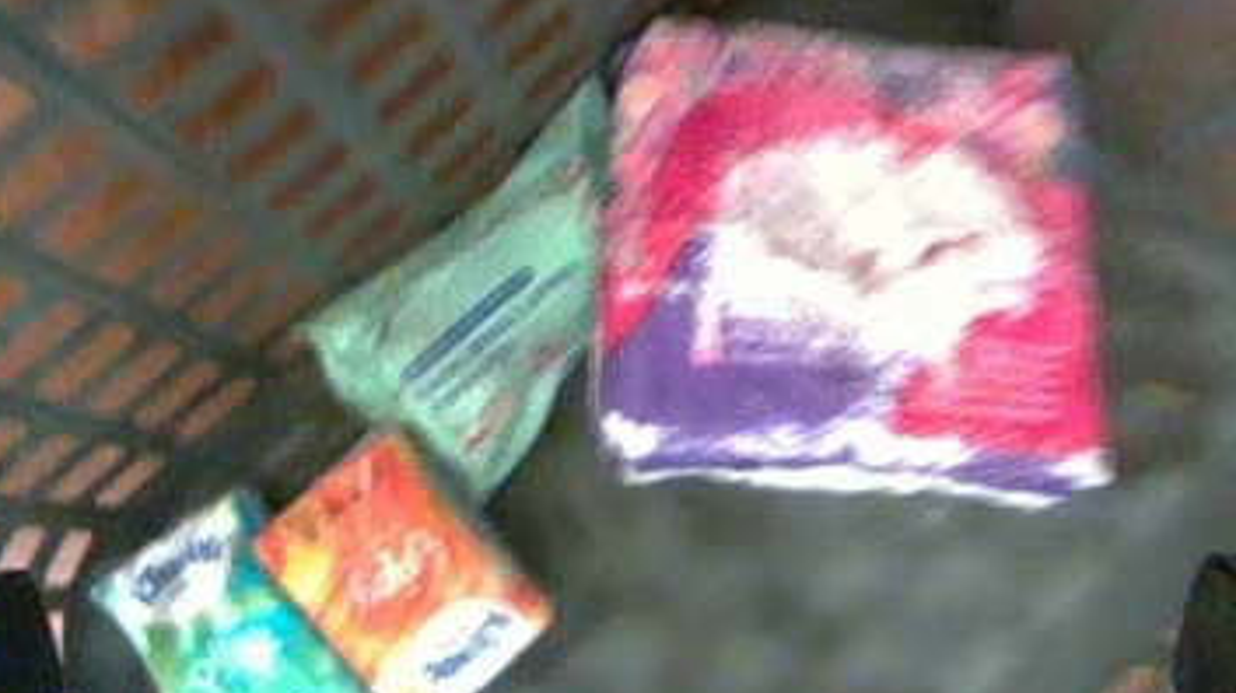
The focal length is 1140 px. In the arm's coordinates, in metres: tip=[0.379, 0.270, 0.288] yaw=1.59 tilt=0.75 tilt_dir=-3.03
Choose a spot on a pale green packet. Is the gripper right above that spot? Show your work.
Pale green packet: at (253, 680)
Spot straight below the gripper: (692, 583)
Gap right in the image ≈ -0.124 m
Gap up in the image ≈ -0.028 m
Image right, in the arm's axes = (cos(yaw), sin(yaw)) = (cos(1.59), sin(1.59)) = (-0.019, 1.000)
Image up, in the arm's axes = (-sin(yaw), cos(yaw)) = (-1.000, -0.019)
Move = gap right · image right + gap up · image up = -0.124 · (-0.019, 1.000) + (-0.028) · (-1.000, -0.019) = (0.030, -0.123) m
Target = tip + move = (0.379, 0.270) + (0.030, -0.123) = (0.409, 0.147) m
Distance to move = √(0.030² + (-0.123)²) = 0.127 m
Lined up (within 0.02 m)? 0.127 ≥ 0.02, so no
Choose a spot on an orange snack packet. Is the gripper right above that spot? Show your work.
Orange snack packet: at (418, 596)
Spot straight below the gripper: (692, 583)
Gap right in the image ≈ -0.077 m
Gap up in the image ≈ -0.005 m
Image right, in the arm's axes = (cos(yaw), sin(yaw)) = (cos(1.59), sin(1.59)) = (-0.019, 1.000)
Image up, in the arm's axes = (-sin(yaw), cos(yaw)) = (-1.000, -0.019)
Move = gap right · image right + gap up · image up = -0.077 · (-0.019, 1.000) + (-0.005) · (-1.000, -0.019) = (0.006, -0.077) m
Target = tip + move = (0.379, 0.270) + (0.006, -0.077) = (0.385, 0.193) m
Distance to move = √(0.006² + (-0.077)²) = 0.077 m
Lined up (within 0.02 m)? 0.077 ≥ 0.02, so no
